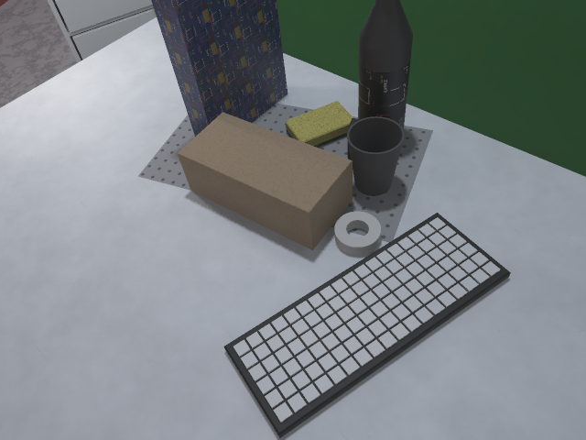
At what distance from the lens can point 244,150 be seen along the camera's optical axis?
74.2 cm

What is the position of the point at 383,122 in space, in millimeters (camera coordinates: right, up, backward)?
(133, 145, -739)

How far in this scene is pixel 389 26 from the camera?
68.0 cm

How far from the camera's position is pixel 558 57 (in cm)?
102.1

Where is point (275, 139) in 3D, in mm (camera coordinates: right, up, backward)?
(-27, 122, -751)

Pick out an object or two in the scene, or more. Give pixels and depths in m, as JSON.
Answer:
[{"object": "sponge", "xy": [320, 125], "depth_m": 0.853}, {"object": "box", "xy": [269, 178], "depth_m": 0.700}, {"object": "cup", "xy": [374, 165], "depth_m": 0.710}]

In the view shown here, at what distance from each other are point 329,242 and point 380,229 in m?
0.08

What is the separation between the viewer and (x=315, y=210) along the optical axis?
2.188 feet

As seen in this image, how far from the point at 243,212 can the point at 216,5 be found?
1.016ft

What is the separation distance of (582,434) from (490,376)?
3.94 inches

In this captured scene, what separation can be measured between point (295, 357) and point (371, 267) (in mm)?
162

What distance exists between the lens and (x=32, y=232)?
2.605 feet

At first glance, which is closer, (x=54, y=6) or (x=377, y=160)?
(x=377, y=160)

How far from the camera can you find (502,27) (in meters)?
1.06

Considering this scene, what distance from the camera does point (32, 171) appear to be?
892mm

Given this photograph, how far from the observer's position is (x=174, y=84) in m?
1.02

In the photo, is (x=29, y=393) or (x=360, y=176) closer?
(x=29, y=393)
